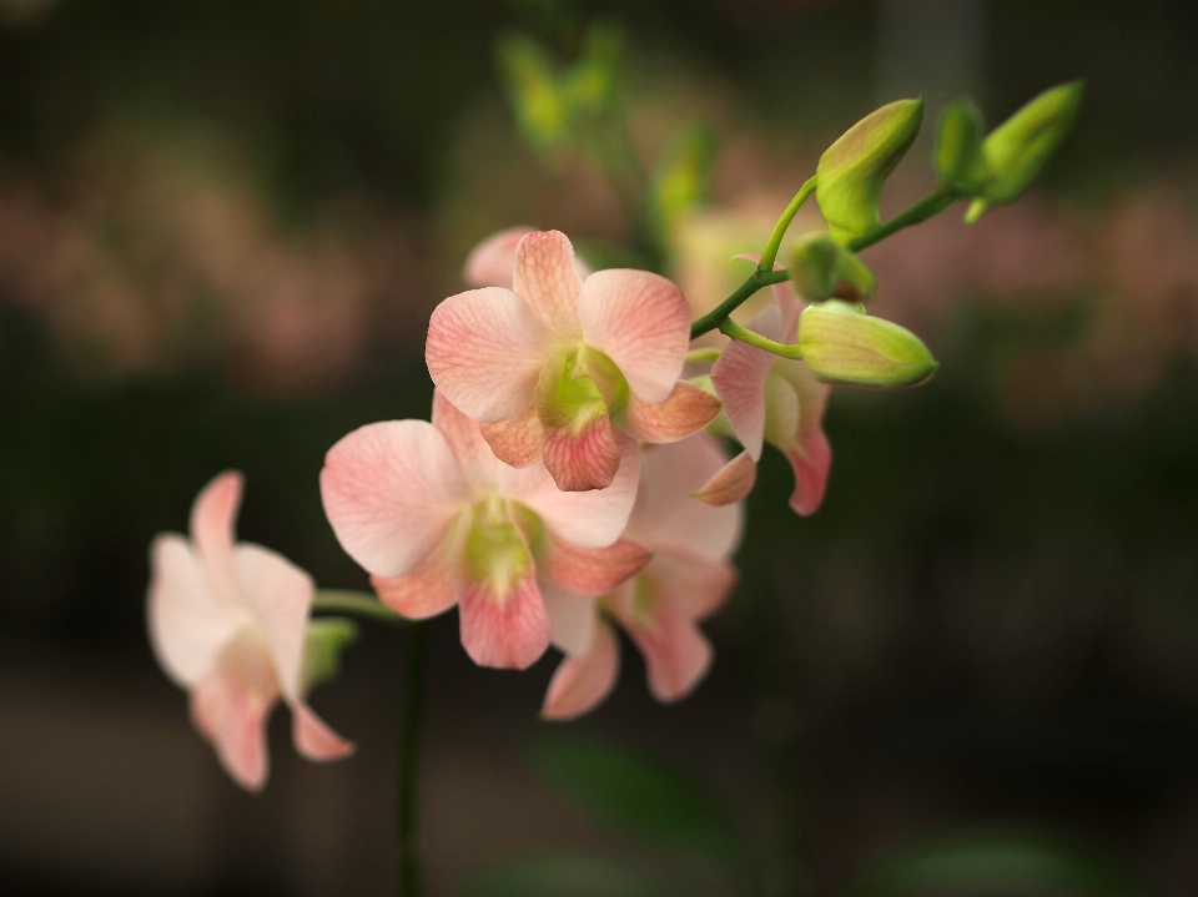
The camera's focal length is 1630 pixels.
(1) What would a ruler say the cluster of orchid blooms is, lengthwise? Use a full sentence.
Solution: Taking its longest dimension, the cluster of orchid blooms measures about 199 millimetres.
(2) The pink-veined petal at (277, 608) or the blurred pink flower at (473, 529): which one's larger? Use a full sentence.
Solution: Going by longest dimension, the larger of the pink-veined petal at (277, 608) and the blurred pink flower at (473, 529) is the blurred pink flower.
(3) how long is the thing, the green flower bud at (864, 167)
Use a full sentence.
Solution: The physical length of the green flower bud at (864, 167) comes to roughly 27 millimetres.
